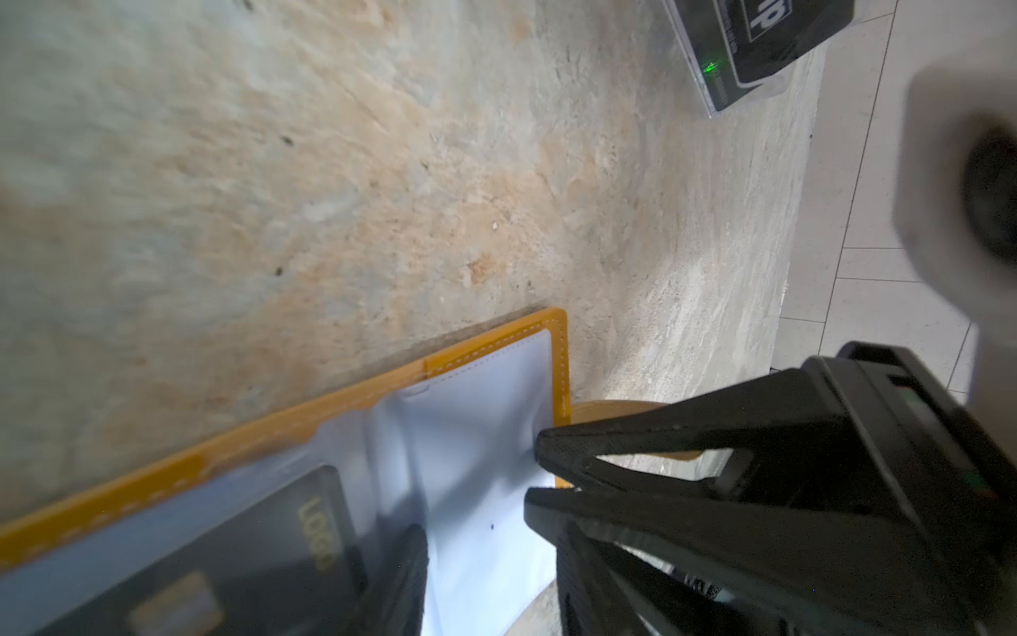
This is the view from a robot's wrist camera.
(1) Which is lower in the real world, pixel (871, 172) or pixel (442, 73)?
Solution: Pixel (442, 73) is lower.
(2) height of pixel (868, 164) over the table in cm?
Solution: It's 5.1 cm up.
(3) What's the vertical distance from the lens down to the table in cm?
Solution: The camera is at 7.0 cm.
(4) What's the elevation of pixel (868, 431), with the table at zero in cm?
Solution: Its height is 7.7 cm.
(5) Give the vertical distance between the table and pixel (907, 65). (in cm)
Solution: It's 6.4 cm up.
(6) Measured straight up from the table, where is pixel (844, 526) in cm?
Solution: It's 7.6 cm up.
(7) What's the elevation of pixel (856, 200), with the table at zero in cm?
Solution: It's 4.7 cm up.
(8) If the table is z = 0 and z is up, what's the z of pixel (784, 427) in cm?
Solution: Its height is 6.3 cm.
